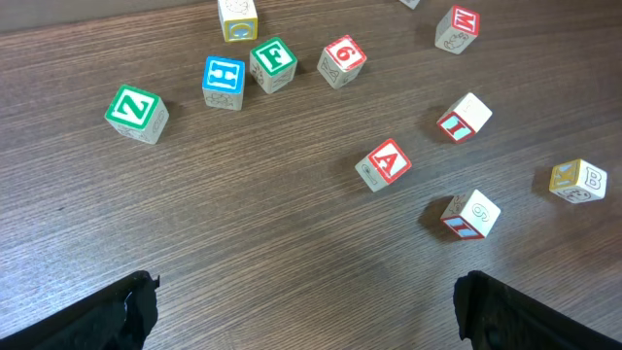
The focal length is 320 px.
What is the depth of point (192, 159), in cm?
25.5
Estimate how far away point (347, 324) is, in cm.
24.6
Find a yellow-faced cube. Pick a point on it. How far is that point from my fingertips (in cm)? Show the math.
Where the fingertips would meet: pixel (309, 287), depth ~ 9.5 cm
Yellow-faced cube: pixel (236, 17), depth ~ 26.4 cm
Ahead = object depth - fingertip depth = 26.4 - 9.5 = 16.9 cm
Right of the fingertips ~ -6.3 cm
Down from the fingertips ~ -16.6 cm
Total distance = sqrt(ahead**2 + right**2 + down**2) = sqrt(16.9**2 + (-6.3)**2 + (-16.6)**2) = 24.5 cm
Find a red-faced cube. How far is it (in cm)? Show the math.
Position in the image: (342, 58)
Edges: (323, 76), (358, 47)
Size in pixels = sqrt((358 - 323)**2 + (76 - 47)**2) = 45 px
True size ~ 4.0 cm
Distance from the camera = focal length * true size / size in pixels = 320 * 4.0 / 45 = 28.4 cm
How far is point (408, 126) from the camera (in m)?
0.303
